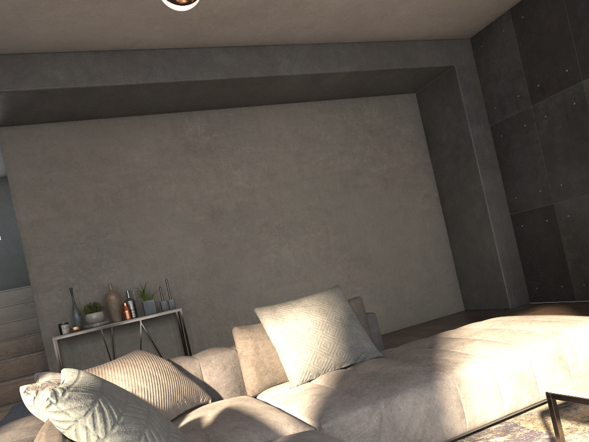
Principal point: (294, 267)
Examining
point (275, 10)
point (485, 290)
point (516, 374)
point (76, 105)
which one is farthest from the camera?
point (485, 290)

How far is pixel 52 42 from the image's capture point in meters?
3.94

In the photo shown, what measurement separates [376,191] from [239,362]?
376 cm

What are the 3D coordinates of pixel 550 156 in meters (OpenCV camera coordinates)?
(2.57, -1.11, 5.09)

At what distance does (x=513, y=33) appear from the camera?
205 inches

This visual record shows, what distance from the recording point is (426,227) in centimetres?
617

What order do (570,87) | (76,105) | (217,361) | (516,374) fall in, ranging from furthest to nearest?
1. (570,87)
2. (76,105)
3. (217,361)
4. (516,374)

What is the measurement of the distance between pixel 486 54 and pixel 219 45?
9.72ft

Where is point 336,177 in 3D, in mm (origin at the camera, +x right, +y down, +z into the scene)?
(474, -1023, 5774)

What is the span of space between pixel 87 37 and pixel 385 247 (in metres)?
3.67

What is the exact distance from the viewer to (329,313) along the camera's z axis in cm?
267

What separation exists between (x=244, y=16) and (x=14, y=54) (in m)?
1.84

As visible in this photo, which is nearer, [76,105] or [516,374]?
[516,374]

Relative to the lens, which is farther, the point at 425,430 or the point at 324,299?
the point at 324,299

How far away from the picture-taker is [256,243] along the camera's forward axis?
210 inches

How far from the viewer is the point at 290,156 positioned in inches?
220

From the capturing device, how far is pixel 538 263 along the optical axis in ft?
18.0

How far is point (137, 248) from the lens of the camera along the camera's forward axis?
4.89 m

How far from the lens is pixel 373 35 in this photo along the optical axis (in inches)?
201

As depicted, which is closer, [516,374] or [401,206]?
[516,374]

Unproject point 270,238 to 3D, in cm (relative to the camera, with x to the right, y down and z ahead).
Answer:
(-26, -31, 541)

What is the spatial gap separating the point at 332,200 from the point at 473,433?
3.76 metres

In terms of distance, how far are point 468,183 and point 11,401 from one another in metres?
5.09
